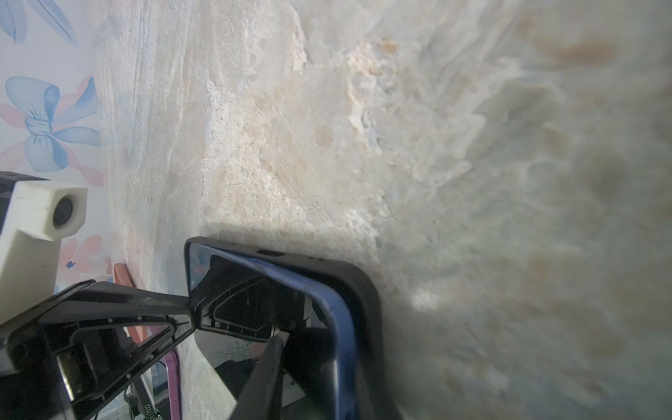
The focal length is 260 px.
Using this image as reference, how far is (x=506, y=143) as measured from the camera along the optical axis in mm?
65

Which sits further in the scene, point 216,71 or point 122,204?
point 122,204

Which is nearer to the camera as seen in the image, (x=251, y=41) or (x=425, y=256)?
(x=425, y=256)

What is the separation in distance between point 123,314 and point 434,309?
0.177 m

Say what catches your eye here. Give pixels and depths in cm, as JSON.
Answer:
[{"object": "black phone case", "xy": [366, 293], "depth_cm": 8.9}]

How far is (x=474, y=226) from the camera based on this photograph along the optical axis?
0.071 meters

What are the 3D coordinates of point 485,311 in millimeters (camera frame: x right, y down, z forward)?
(39, 25, 72)

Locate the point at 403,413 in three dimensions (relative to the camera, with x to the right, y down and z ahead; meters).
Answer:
(0.022, 0.064, 0.092)

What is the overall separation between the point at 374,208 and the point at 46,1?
643 millimetres

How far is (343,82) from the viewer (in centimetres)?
9.2

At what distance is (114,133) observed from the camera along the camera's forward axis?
343 mm

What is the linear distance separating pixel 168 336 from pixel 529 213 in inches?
7.87

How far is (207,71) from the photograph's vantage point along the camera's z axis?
153 mm

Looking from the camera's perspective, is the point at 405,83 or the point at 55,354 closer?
the point at 405,83

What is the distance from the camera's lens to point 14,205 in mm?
127

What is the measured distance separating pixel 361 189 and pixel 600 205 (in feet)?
0.187

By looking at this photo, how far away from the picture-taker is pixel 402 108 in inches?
3.14

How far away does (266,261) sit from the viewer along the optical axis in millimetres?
116
